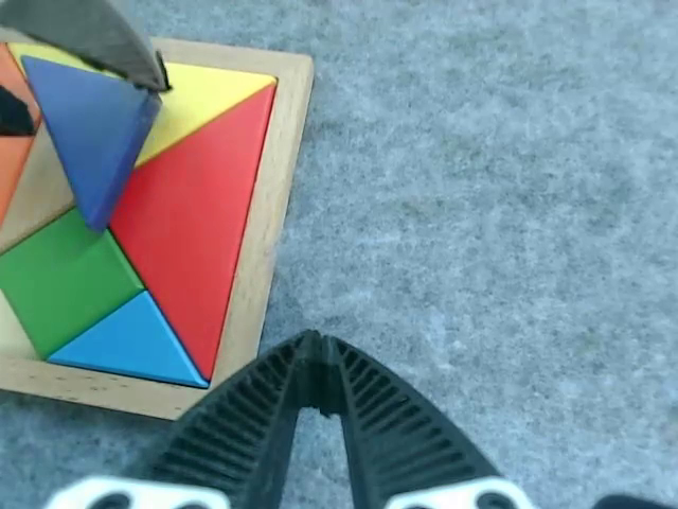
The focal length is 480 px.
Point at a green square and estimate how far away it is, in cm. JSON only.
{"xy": [69, 275], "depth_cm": 14.0}
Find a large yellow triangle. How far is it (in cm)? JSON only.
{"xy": [203, 92], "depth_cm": 15.5}
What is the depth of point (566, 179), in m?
0.153
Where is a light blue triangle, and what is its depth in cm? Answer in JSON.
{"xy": [132, 344], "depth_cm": 13.5}
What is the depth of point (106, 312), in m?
0.137
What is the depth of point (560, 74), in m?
0.163
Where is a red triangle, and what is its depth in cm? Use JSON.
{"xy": [180, 217], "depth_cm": 14.4}
